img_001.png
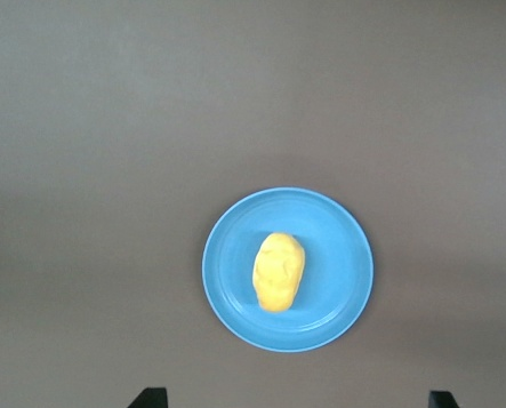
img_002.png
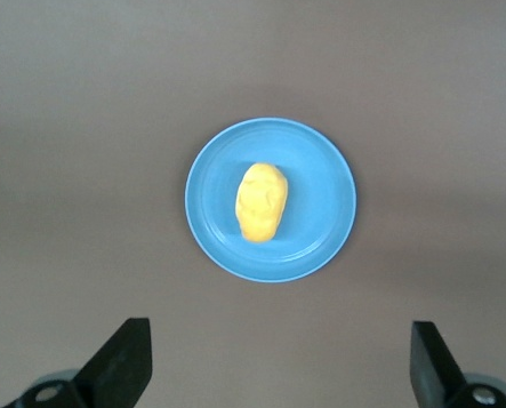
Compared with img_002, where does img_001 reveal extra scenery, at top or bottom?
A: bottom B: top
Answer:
B
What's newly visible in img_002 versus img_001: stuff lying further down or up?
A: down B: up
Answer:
A
